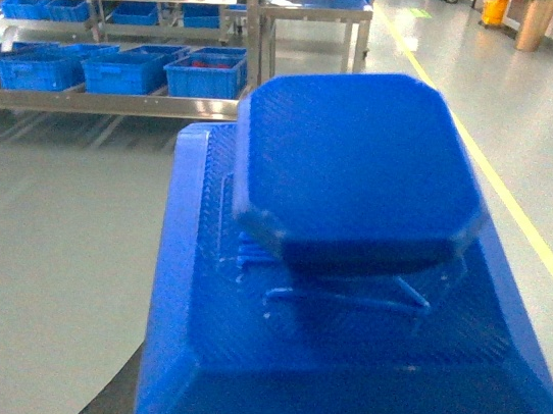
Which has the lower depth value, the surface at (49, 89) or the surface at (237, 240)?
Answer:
Pretty sure it's the surface at (237, 240).
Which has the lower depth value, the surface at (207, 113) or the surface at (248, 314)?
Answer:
Pretty sure it's the surface at (248, 314).
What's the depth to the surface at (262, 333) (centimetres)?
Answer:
Approximately 6.2 centimeters.
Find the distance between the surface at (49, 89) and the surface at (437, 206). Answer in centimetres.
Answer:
I'd say 239.9 centimeters.
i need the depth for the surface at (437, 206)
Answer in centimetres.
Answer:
5.5 centimeters, roughly.
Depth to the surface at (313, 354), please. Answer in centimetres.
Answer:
Its depth is about 6.0 centimeters.
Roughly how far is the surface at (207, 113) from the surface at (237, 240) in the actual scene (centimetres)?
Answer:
Best guess: 208.4 centimeters.
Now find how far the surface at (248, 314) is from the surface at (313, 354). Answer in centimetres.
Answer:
Estimated: 1.1 centimeters.
